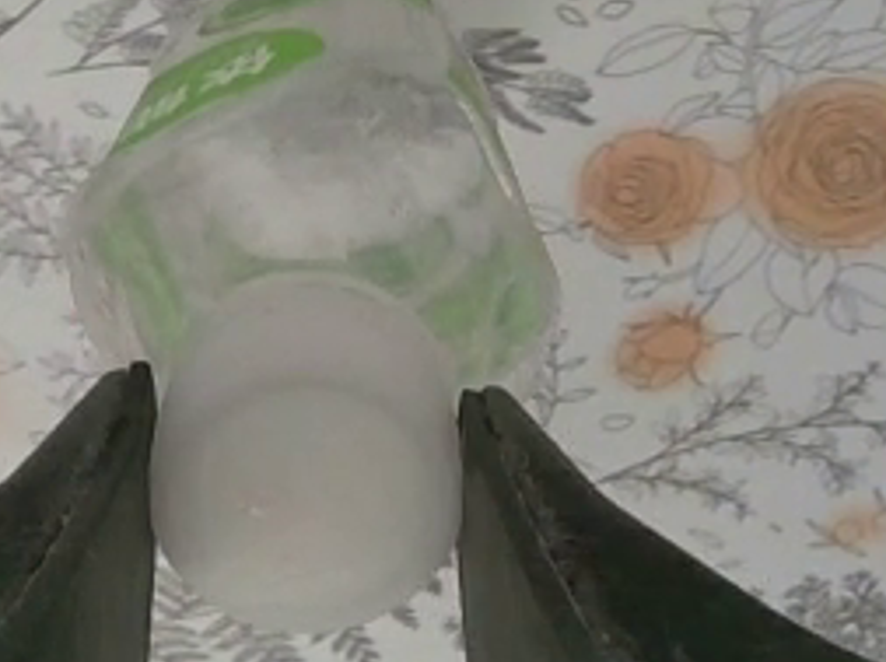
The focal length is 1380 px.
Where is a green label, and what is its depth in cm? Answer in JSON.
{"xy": [225, 71], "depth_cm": 18.5}
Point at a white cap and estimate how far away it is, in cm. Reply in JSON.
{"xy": [302, 450], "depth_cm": 13.3}
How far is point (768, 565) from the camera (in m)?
0.330
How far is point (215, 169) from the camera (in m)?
0.173
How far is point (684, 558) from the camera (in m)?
0.092
